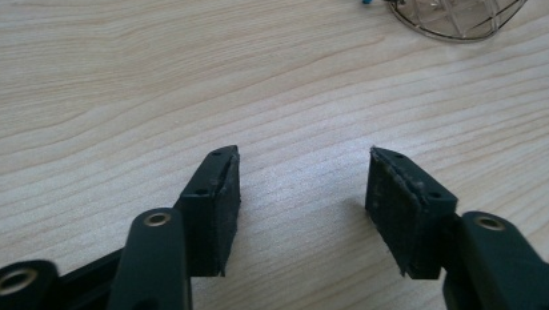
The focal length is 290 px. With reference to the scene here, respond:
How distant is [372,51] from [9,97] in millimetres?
178

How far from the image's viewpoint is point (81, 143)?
4.68 inches

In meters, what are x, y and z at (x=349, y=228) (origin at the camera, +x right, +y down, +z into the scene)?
(0.027, 0.027, 0.105)

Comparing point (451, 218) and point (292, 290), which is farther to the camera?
point (292, 290)

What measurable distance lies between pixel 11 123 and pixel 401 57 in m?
0.188

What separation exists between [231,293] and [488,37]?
0.625 ft

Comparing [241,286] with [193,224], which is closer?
[193,224]

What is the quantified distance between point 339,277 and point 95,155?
0.343 feet

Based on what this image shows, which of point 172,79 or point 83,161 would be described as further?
point 172,79

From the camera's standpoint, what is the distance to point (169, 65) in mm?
144

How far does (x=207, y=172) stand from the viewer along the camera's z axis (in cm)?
7.9

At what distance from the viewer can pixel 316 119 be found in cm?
13.0

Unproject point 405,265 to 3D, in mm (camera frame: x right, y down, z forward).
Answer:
(33, 28, 72)

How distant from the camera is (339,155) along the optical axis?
12.1cm

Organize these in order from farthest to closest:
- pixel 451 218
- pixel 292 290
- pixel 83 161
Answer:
pixel 83 161, pixel 292 290, pixel 451 218

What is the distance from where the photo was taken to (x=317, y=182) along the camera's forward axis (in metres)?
0.114

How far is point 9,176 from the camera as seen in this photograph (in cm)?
11.0

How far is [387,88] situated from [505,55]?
0.078 metres

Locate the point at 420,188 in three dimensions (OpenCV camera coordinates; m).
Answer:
(0.035, 0.008, 0.069)

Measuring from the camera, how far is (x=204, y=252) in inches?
2.82

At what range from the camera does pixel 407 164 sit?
0.082m

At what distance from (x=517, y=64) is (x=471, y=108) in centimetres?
5.0

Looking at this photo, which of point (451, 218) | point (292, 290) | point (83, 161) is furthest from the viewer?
point (83, 161)
